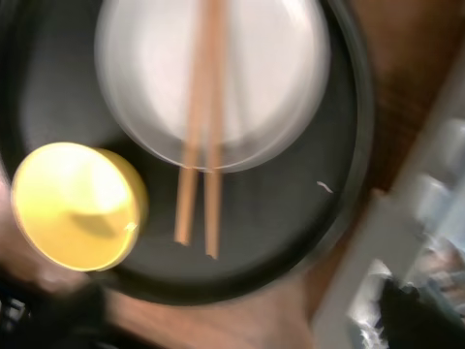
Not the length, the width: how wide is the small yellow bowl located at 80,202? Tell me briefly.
The small yellow bowl located at 80,202 is approximately 123 mm in width.
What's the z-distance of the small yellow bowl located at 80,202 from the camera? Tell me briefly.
The small yellow bowl located at 80,202 lies at roughly 332 mm from the camera.
